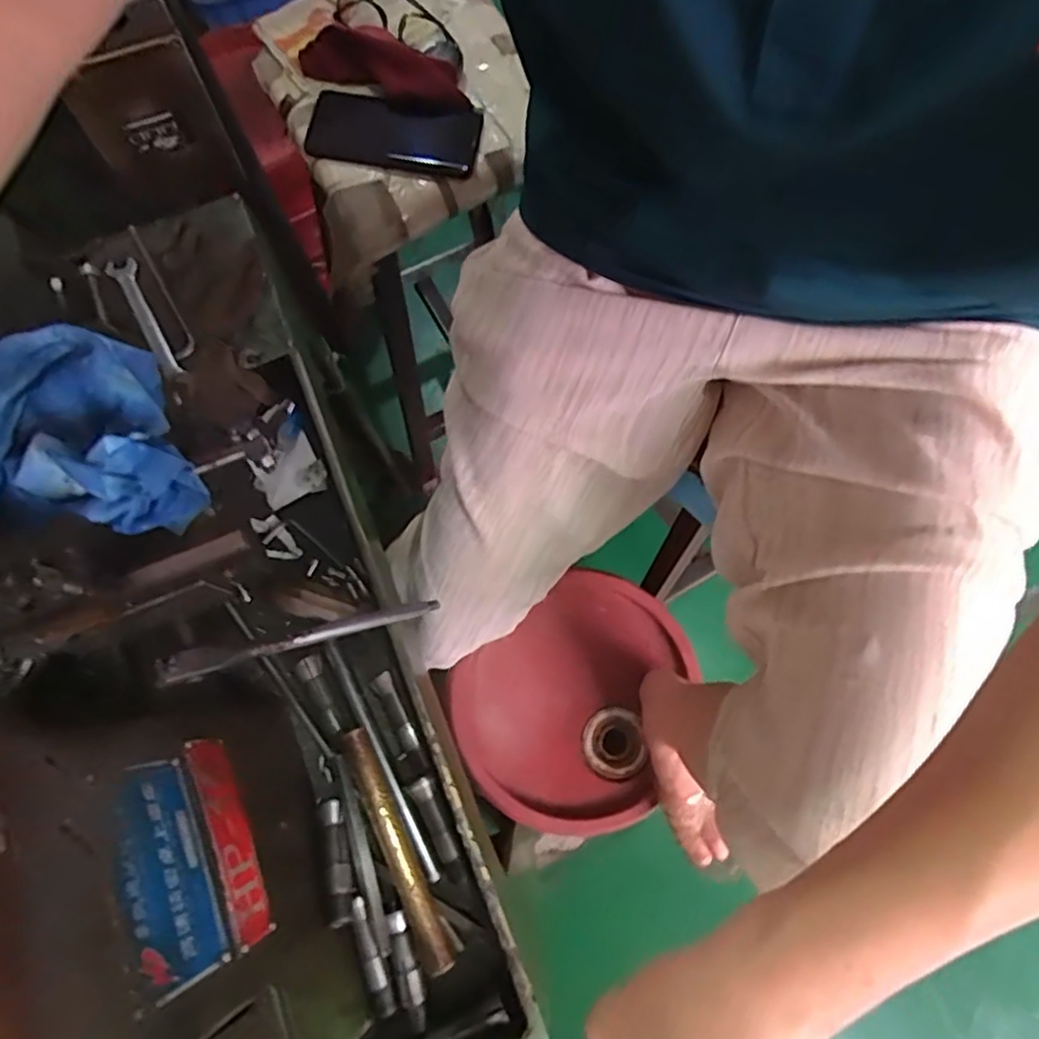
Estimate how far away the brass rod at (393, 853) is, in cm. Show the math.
Edges: (349, 733), (445, 974)
Physical size ~ 17.5 cm
Apparent size = sqrt((445 - 349)**2 + (974 - 733)**2) = 259 px
Focal length ~ 660 px
Distance = focal length * physical size / apparent size = 660 * 17.5 / 259 = 44.6 cm
